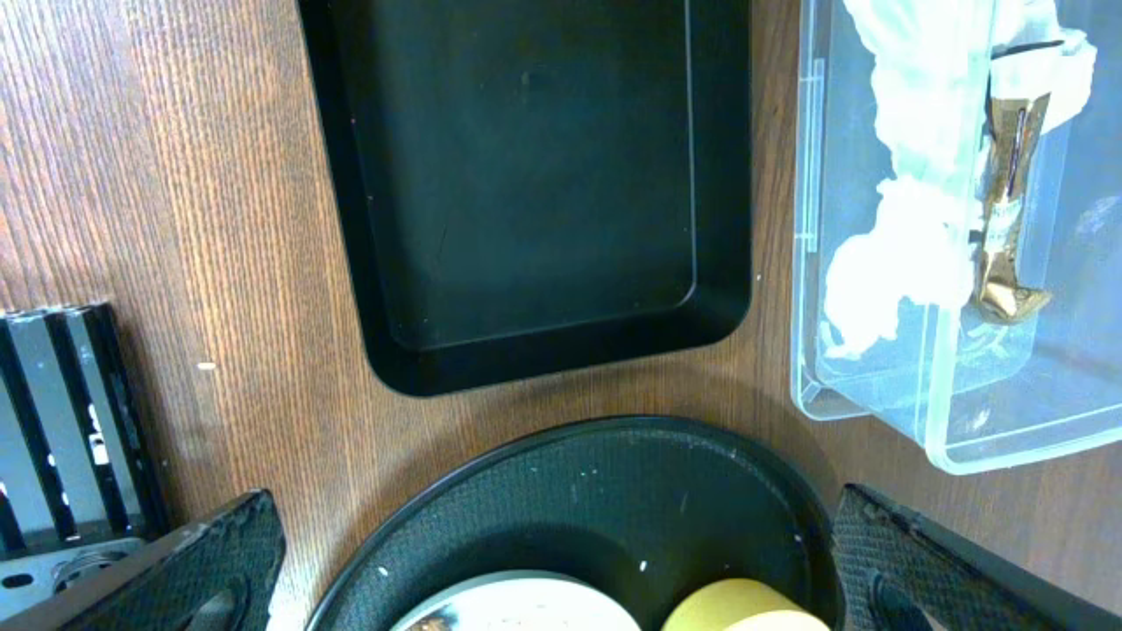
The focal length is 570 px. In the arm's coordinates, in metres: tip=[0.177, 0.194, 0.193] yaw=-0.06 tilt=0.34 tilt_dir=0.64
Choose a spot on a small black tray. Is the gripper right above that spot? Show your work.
Small black tray: at (535, 121)
Going straight down, the gripper lands at: (454, 291)
Error right in the picture ≈ 0.042 m
Error up in the picture ≈ 0.084 m
Picture right, in the arm's axes = (cos(yaw), sin(yaw)) = (cos(-0.06), sin(-0.06)) = (0.998, -0.060)
Picture up, in the arm's axes = (-sin(yaw), cos(yaw)) = (0.060, 0.998)
Move = error right × picture right + error up × picture up = 0.042 × (0.998, -0.060) + 0.084 × (0.060, 0.998) = (0.047, 0.081) m
Goal = tip + move = (0.177, 0.194) + (0.047, 0.081) = (0.224, 0.275) m
Length of the move = √(0.047² + 0.081²) = 0.094 m
Lined up (within 0.02 m)? 0.094 ≥ 0.02, so no
